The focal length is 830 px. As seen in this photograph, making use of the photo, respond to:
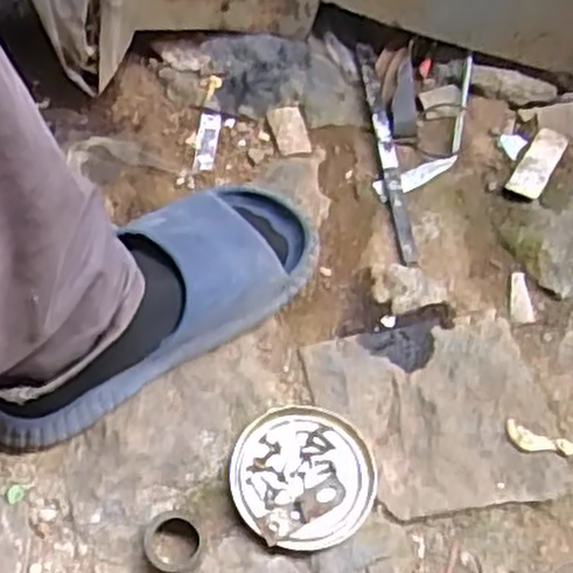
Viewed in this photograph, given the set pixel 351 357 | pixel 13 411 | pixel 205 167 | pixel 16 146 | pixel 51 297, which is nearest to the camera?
pixel 16 146

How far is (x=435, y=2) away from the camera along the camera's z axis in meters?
0.732

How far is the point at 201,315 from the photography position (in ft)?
1.914

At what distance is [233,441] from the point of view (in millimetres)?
616

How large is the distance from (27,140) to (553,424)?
0.455m

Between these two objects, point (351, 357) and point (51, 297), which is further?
point (351, 357)

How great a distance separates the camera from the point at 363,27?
755mm

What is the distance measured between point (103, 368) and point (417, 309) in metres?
0.262

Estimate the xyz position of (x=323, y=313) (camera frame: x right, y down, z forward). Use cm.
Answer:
(3.0, 2.2, 67.3)

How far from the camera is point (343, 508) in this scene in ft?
1.941

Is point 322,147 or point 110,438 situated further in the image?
point 322,147

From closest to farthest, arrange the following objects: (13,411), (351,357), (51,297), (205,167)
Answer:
(51,297)
(13,411)
(351,357)
(205,167)

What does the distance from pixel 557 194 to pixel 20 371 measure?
18.73 inches

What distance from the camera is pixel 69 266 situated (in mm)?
454

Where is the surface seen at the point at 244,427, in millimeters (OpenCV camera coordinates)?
(-32, 106, 619)

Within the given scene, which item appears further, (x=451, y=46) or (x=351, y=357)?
(x=451, y=46)

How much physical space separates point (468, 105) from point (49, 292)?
1.518ft

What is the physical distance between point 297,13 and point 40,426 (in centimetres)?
41.9

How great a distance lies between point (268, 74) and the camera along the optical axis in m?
0.747

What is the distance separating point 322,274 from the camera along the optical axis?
68.7 centimetres

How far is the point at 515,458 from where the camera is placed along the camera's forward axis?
2.059ft

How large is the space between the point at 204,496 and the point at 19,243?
273mm

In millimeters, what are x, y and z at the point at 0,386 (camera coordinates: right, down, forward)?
(-181, 64, 515)
